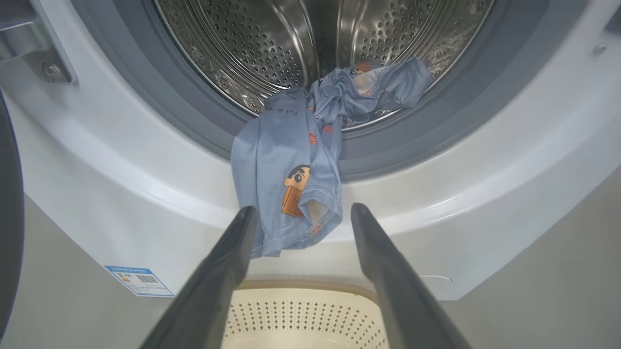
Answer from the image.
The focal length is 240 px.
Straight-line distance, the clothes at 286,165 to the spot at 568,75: 0.229 meters.
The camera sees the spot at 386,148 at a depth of 0.223 meters.
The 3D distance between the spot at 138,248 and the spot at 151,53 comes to 0.233 meters.
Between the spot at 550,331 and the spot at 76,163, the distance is 0.740 meters.
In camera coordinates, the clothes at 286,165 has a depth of 0.209 meters.
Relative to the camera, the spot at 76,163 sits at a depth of 0.198 meters.
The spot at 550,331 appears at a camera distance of 0.404 meters.
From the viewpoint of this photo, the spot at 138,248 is 0.285 meters away.
